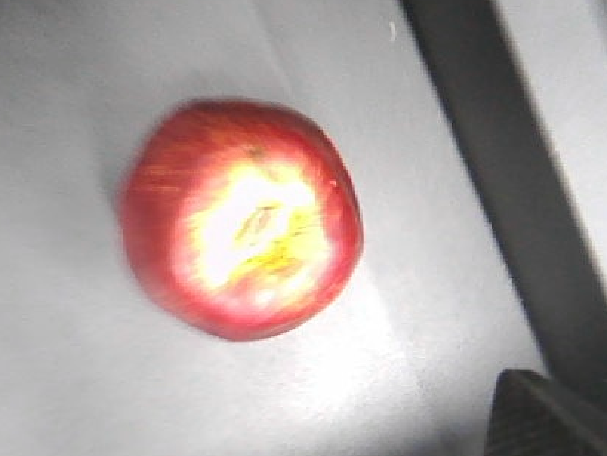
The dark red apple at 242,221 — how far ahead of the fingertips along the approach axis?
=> 7.5 centimeters
